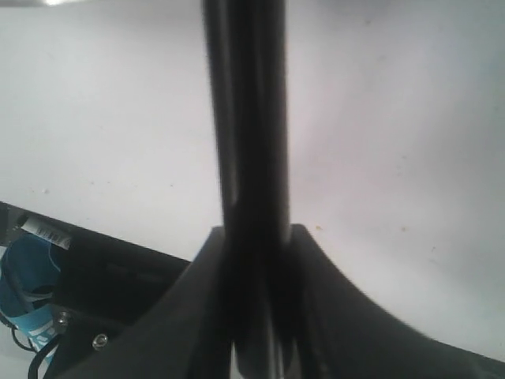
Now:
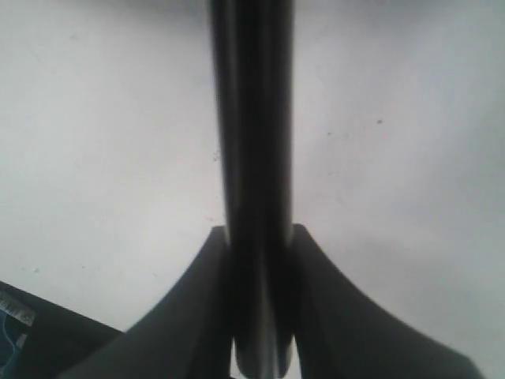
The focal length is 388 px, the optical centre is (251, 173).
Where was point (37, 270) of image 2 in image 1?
[50, 192]
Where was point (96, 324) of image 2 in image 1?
[123, 243]
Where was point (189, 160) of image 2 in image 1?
[184, 33]
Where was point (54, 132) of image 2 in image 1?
[18, 17]
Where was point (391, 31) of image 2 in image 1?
out of view
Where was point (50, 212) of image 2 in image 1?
[43, 124]
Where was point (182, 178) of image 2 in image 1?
[180, 60]
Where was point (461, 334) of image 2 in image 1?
out of view
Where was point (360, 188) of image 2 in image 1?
[412, 42]
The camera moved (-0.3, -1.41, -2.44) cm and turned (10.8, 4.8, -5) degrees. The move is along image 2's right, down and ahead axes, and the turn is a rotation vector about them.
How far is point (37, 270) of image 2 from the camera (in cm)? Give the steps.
In image 1: (50, 192)
Lens distortion: small
Corrected for the turn = (50, 192) rotated by (-10.8, -4.8, 5) degrees = (-3, 249)
Shift in x = -3 - 37 = -40 px
Pixels from centre = -3 - 251 = -254 px
Depth = (focal length × move right - pixels from centre × move ahead) / shift = (388 × (-0.3) - (-254) × (-2.44)) / (-40) = (-116.4 - 619.76) / (-40) = -736.16 / (-40) = 18.4 cm
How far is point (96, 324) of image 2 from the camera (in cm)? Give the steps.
In image 1: (123, 243)
Lens distortion: small
Corrected for the turn = (123, 243) rotated by (-10.8, -4.8, 5) degrees = (68, 312)
Shift in x = 68 - 96 = -28 px
Pixels from centre = 68 - 251 = -183 px
Depth = (focal length × move right - pixels from centre × move ahead) / shift = (388 × (-0.3) - (-183) × (-2.44)) / (-28) = (-116.4 - 446.52) / (-28) = -562.92 / (-28) = 20.1 cm
